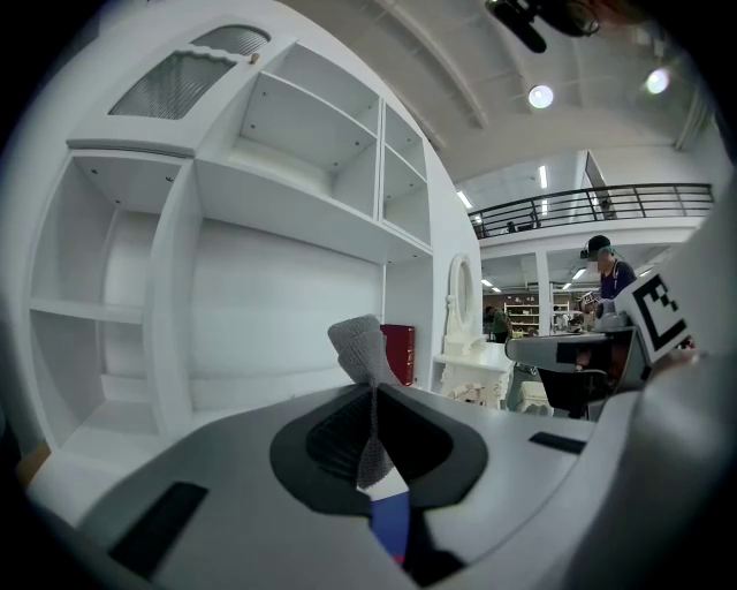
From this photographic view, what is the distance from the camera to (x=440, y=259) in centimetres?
122.9

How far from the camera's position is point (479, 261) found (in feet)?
6.836

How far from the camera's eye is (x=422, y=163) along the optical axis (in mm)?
663

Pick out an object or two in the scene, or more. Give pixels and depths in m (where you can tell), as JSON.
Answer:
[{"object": "blue book", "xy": [392, 524]}, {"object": "cloth", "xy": [363, 347], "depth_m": 0.115}]

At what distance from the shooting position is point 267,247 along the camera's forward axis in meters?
0.478

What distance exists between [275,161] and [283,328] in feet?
1.860

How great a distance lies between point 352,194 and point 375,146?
0.172 metres

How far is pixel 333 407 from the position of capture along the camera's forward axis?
3.04 inches

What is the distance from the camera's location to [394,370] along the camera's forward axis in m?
0.645

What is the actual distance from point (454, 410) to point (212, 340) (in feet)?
1.812

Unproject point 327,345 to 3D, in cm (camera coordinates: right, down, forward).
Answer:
(-15.2, 17.5, 60.4)

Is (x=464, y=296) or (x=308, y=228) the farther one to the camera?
(x=464, y=296)

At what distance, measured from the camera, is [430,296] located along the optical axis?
616 mm

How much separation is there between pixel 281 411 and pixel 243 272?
0.498 metres

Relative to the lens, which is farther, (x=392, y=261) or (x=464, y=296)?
(x=464, y=296)

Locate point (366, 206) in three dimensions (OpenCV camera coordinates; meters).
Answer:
(-0.009, -0.245, 0.444)

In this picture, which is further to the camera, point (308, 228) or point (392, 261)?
point (392, 261)

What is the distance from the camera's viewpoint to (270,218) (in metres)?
0.388
